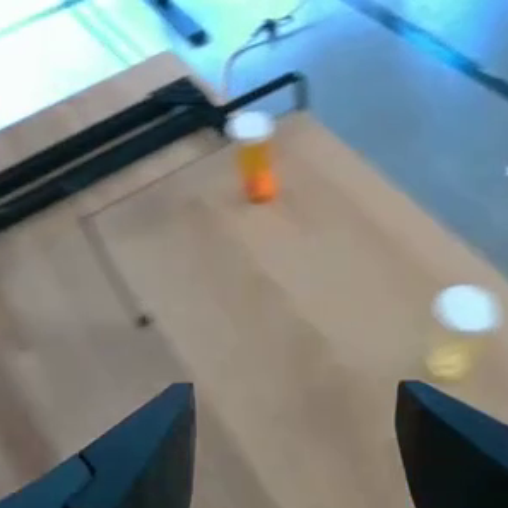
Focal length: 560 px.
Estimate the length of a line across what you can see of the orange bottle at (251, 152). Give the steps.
True size ≈ 6.4 cm
Edges: (248, 111), (255, 201)
Size in the image = sqrt((255 - 248)^2 + (201 - 111)^2) = 90 px
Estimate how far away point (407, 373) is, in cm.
31.8
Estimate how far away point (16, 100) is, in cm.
230.6
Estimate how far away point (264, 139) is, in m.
0.362
